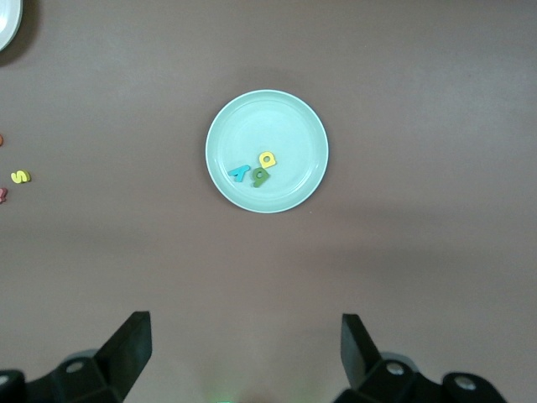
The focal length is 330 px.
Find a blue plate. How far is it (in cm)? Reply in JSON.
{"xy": [263, 121], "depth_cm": 53.3}
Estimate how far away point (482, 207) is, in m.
0.58
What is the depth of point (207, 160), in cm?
52.4
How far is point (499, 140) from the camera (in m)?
0.55
